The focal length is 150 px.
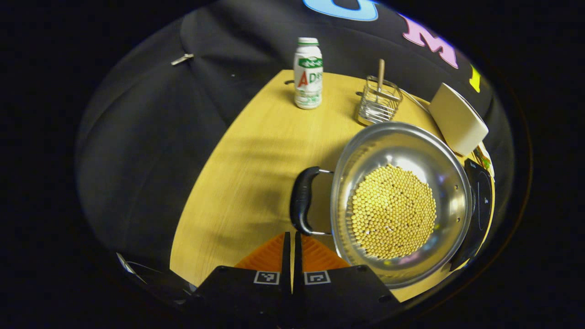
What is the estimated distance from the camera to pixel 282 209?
200mm

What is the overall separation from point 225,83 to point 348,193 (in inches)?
27.01

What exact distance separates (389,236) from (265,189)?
212 millimetres

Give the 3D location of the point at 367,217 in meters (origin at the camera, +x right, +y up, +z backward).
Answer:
(0.112, -0.083, -0.183)

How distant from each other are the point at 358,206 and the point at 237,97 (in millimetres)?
712

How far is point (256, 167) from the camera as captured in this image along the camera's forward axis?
23.8 cm

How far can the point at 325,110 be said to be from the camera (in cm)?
31.3

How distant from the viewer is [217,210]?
19.8cm

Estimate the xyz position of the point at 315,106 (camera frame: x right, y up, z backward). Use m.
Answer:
(0.056, 0.158, -0.304)

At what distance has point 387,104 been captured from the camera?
0.216 meters

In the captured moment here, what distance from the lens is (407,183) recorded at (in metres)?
0.203

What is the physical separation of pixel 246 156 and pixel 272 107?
162mm

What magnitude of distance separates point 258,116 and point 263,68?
1.321ft

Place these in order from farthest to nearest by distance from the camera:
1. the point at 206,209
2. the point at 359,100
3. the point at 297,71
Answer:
the point at 359,100 → the point at 297,71 → the point at 206,209

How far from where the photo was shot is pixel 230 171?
0.772ft

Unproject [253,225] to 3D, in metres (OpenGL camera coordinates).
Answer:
(-0.052, -0.094, -0.187)

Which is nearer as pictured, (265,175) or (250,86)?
(265,175)

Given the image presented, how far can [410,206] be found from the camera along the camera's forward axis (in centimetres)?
18.1

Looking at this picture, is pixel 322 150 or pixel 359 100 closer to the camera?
pixel 322 150

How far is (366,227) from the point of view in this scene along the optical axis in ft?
0.577

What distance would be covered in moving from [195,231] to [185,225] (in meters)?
0.026

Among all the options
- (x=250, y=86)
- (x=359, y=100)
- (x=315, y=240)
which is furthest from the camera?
(x=250, y=86)

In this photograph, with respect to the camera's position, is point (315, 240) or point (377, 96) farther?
point (377, 96)
